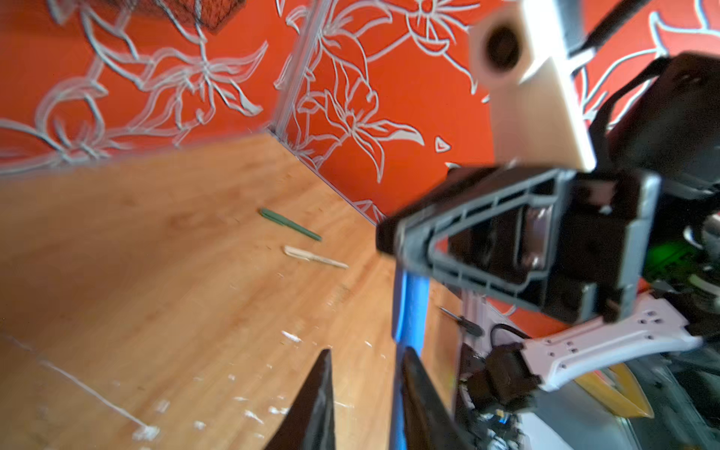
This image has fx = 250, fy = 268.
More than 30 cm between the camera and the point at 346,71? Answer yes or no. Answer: Yes.
